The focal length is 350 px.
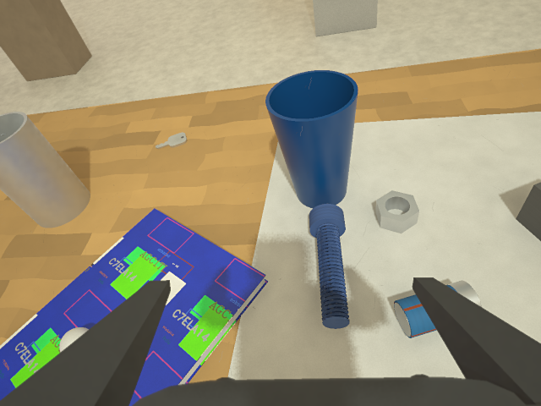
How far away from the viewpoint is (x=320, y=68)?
5.790 ft

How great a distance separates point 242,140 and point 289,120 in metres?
0.190

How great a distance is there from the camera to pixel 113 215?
389mm

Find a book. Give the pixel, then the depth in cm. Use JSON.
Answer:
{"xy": [123, 269], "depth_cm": 31.9}

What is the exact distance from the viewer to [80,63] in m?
2.356

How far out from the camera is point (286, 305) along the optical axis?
278 millimetres

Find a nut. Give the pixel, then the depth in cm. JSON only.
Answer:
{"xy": [398, 204], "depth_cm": 31.6}

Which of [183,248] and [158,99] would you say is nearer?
[183,248]

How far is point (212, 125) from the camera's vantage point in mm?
473

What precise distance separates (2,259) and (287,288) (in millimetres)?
317

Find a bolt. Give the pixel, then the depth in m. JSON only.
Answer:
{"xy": [330, 263], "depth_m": 0.270}

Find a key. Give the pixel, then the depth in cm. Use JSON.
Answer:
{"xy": [174, 140], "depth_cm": 46.0}

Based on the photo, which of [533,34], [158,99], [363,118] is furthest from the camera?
[533,34]

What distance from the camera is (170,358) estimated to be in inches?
10.05

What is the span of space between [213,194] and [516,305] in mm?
285

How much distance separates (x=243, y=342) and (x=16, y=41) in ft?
8.903

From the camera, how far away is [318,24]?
1.960 meters

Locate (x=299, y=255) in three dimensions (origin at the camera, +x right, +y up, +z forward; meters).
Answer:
(0.026, -0.046, 0.308)

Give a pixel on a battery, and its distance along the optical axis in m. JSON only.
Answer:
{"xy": [417, 315], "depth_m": 0.230}

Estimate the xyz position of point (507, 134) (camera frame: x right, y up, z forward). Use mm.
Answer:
(246, 72, 359)

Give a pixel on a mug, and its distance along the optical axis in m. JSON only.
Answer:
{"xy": [37, 174], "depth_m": 0.350}

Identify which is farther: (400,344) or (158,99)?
(158,99)

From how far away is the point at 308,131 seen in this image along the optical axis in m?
0.259
